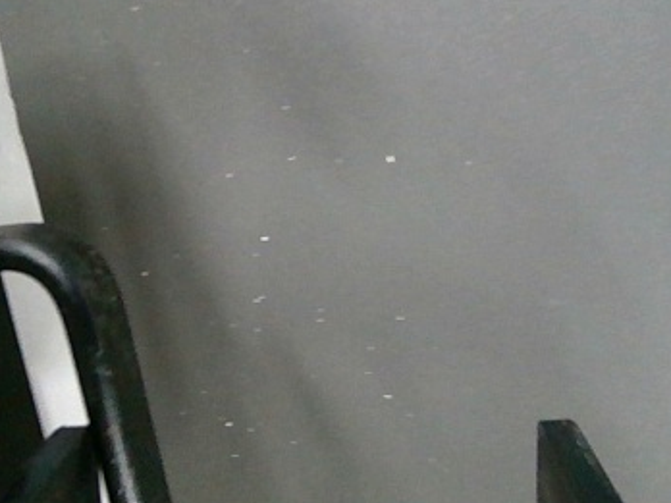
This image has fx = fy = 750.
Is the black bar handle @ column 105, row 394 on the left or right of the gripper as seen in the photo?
left
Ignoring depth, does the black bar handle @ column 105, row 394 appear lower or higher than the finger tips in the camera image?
higher
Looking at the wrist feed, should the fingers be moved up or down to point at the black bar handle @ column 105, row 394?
up
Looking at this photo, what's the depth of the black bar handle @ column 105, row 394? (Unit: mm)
140
